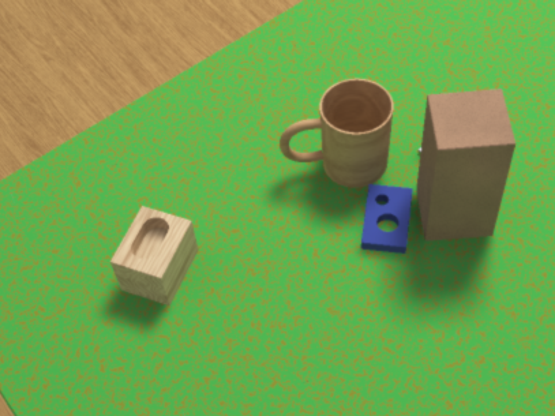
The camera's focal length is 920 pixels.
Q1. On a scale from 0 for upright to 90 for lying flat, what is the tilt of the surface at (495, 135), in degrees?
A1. 90

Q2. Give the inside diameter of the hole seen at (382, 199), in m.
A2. 0.014

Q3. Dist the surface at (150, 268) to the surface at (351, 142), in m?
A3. 0.223

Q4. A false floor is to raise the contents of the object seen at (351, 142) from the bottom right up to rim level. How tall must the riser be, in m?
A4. 0.083

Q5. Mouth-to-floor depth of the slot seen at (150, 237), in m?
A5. 0.017

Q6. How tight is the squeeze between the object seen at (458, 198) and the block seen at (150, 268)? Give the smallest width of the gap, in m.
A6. 0.221

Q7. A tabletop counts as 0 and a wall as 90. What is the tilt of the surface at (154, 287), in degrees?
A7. 90

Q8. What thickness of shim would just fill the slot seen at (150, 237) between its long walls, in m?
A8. 0.026

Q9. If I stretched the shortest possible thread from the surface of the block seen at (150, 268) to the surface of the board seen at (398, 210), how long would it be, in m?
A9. 0.159

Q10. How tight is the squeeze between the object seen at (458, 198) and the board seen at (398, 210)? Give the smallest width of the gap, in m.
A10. 0.005

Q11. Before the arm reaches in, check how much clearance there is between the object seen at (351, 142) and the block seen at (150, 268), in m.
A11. 0.121

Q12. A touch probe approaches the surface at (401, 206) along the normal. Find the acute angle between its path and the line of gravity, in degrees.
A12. 0

